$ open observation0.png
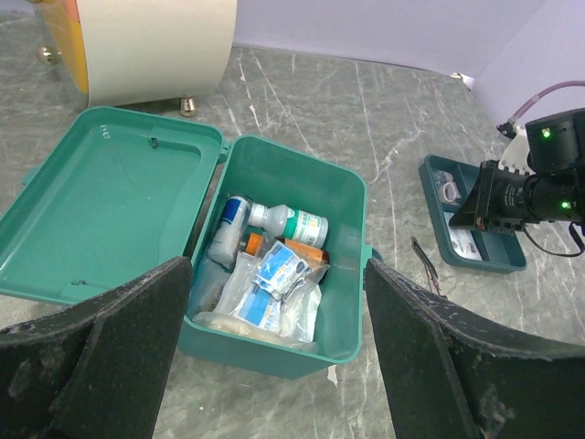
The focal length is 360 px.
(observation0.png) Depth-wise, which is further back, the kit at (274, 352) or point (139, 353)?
kit at (274, 352)

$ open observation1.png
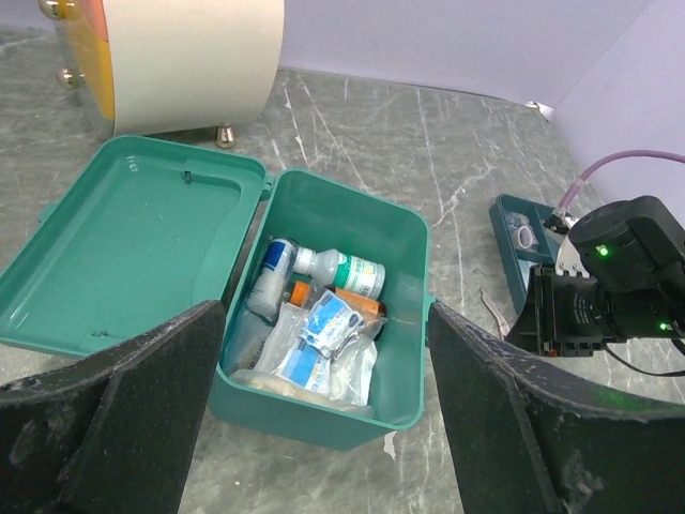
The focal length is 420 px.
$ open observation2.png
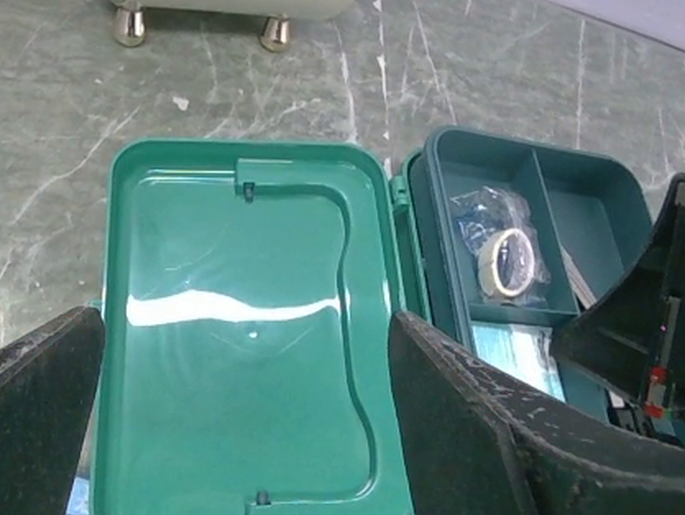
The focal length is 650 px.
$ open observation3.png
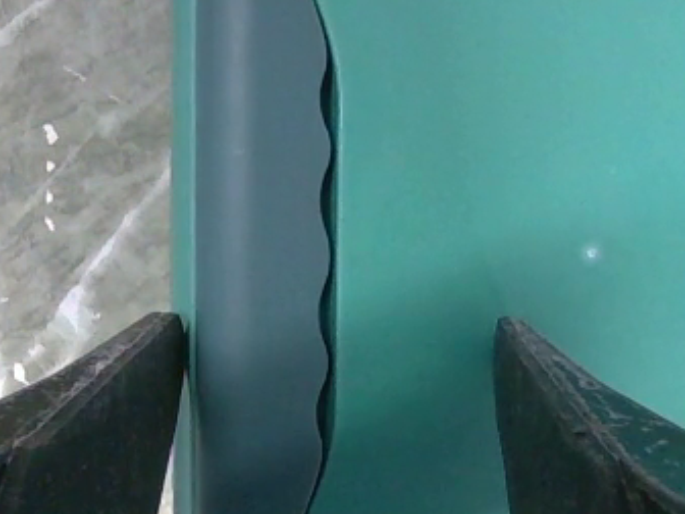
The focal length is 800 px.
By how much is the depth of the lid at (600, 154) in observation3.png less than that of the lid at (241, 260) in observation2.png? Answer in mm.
207

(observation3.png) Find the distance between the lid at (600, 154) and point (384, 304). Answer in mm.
51

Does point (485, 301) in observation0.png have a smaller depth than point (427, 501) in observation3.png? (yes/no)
No.

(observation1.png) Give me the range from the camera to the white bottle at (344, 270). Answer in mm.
452

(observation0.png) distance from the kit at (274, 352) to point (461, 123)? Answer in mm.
716

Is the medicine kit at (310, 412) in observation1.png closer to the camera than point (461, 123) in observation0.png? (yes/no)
Yes.

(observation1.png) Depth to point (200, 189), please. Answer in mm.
395

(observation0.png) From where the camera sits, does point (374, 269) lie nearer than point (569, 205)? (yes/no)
Yes.

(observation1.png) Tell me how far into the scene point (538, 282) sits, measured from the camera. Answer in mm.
451

